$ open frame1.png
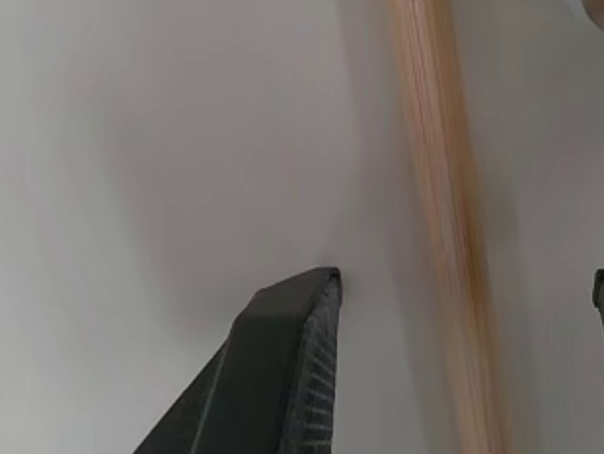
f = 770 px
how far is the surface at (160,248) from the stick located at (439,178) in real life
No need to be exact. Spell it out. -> four centimetres
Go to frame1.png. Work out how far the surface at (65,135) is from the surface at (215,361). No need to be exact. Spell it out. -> four centimetres
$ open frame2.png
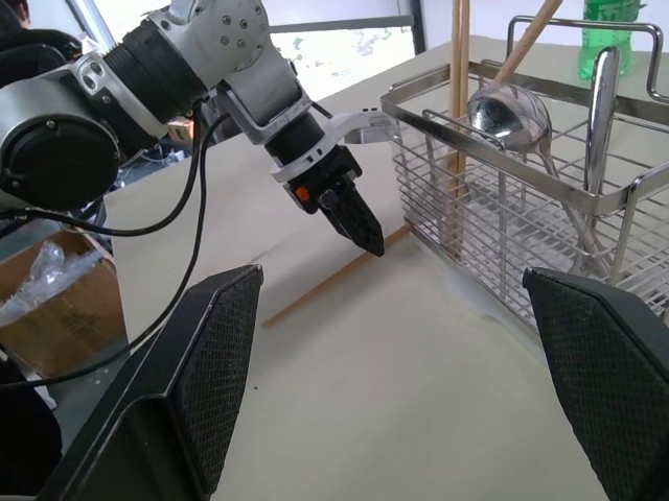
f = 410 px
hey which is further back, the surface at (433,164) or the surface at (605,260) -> the surface at (433,164)
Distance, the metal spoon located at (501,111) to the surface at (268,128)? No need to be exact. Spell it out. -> sixteen centimetres
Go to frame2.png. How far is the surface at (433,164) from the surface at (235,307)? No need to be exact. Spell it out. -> twenty-five centimetres
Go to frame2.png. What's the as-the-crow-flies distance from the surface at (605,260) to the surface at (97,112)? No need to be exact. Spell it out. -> thirty-two centimetres
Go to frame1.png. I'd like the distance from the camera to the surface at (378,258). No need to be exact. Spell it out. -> eleven centimetres
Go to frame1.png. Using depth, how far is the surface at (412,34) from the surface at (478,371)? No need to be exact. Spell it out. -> five centimetres
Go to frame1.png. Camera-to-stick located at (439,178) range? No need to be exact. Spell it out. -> ten centimetres
